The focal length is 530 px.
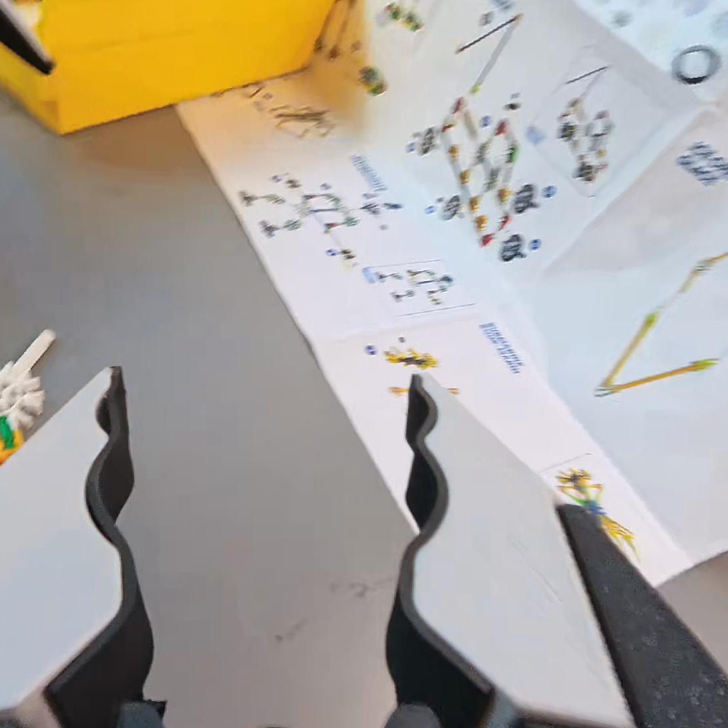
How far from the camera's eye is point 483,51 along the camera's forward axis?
403 mm

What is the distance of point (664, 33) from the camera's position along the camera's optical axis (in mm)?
332

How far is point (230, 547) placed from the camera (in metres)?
0.210

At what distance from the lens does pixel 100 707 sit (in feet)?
0.192

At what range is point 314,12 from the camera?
1.508 ft

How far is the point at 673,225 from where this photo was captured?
13.12 inches

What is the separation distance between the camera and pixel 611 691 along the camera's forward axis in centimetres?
6.5

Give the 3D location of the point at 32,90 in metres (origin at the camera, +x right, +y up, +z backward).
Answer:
(-0.205, 0.164, -0.317)

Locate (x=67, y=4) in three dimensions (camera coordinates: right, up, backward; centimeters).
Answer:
(-15.5, 18.1, -27.5)

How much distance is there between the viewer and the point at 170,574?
192 mm

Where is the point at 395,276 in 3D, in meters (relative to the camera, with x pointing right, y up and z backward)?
(0.015, 0.054, -0.378)

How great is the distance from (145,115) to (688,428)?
0.399 meters

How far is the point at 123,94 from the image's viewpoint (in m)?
0.347

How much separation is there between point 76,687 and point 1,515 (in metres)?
0.035

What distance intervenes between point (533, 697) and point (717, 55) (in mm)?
347
